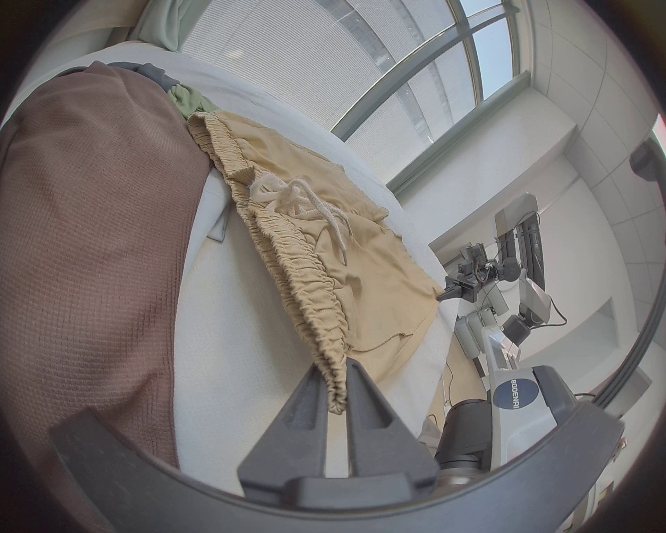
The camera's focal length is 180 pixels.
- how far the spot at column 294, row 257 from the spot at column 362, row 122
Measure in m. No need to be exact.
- 1.65 m.
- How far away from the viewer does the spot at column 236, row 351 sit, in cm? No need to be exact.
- 10 cm.
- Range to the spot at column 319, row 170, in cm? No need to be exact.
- 33 cm.
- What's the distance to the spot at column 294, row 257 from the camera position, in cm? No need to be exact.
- 10 cm.
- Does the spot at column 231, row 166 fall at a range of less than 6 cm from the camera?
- No.
